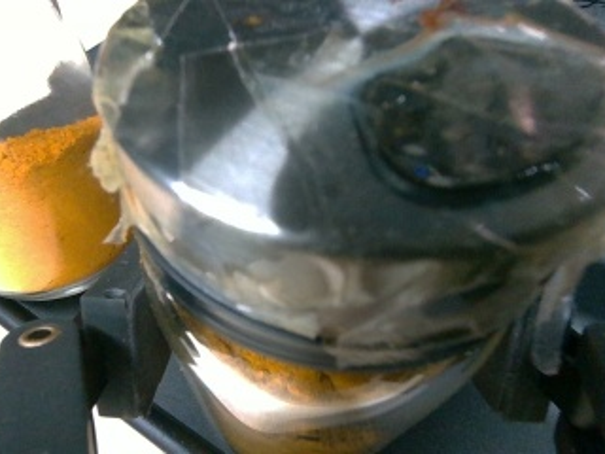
Q: Say whether the orange-powder jar seen at 12,210 is located less than 5 centimeters from the camera that shot this.
A: No
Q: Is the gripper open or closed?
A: The gripper is open, with its fingers apart on either side of the jar.
Q: For this image, is the camera closer to the surface at 131,343 or not, when compared with the surface at 4,229?
A: Yes
Q: In terms of distance to the camera, which is greater: the surface at 530,403 or the surface at 458,422?
A: The surface at 458,422
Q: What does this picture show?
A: A close-up from above of a jar with a shiny, tape-covered lid between dark gripper fingers, with a yellow-orange powder in a container to the left.
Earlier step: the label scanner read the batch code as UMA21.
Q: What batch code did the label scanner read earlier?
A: The batch code was UMA21.
